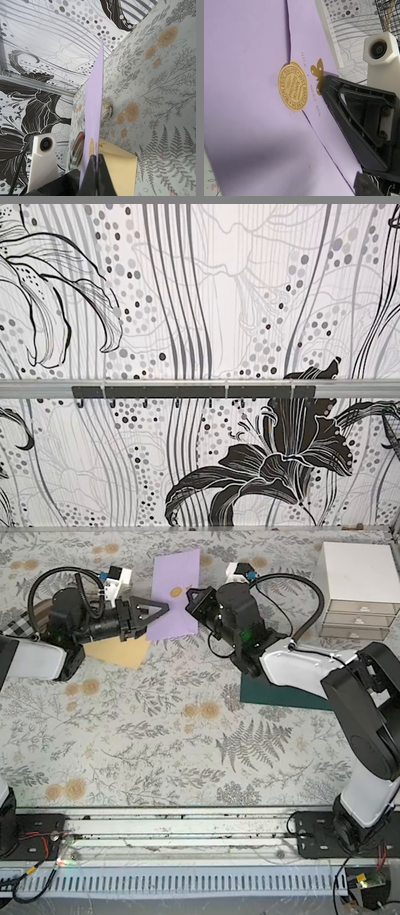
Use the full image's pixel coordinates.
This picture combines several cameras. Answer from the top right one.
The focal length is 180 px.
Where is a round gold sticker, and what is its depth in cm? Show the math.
Location: (293, 90)
Edge pixels: (288, 64), (299, 111)
Span in the image = √((299 - 288)² + (111 - 64)²) = 48 px
True span ≈ 2.7 cm
Distance from the camera = focal length · true span / span in the image = 180 · 2.7 / 48 = 10.1 cm
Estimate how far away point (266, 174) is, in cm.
7.6
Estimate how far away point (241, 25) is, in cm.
6.3
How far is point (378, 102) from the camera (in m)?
0.157
